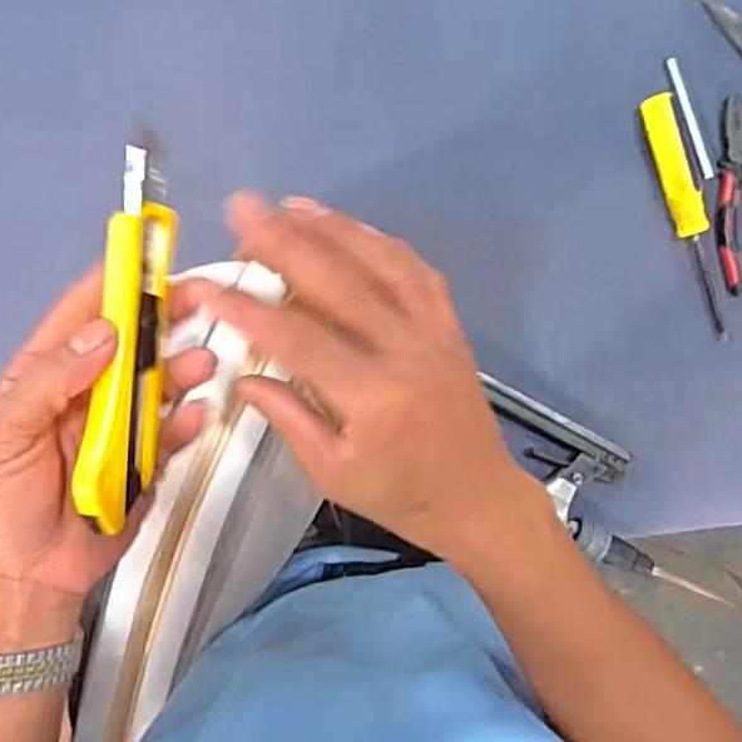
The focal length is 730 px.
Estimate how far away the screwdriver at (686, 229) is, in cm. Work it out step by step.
Opposite edges: (652, 96), (727, 337)
Physical size across the line of sight ≈ 20.4 cm
Apparent size = √((727 − 652)² + (337 − 96)²) = 252 px
Distance from the camera = focal length × physical size / apparent size = 730 × 20.4 / 252 = 59.1 cm
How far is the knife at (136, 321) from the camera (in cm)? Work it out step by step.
Opposite edges: (156, 151), (102, 534)
Physical size across the line of sight ≈ 16.4 cm
Apparent size = √((156 − 102)² + (534 − 151)²) = 387 px
Distance from the camera = focal length × physical size / apparent size = 730 × 16.4 / 387 = 30.9 cm
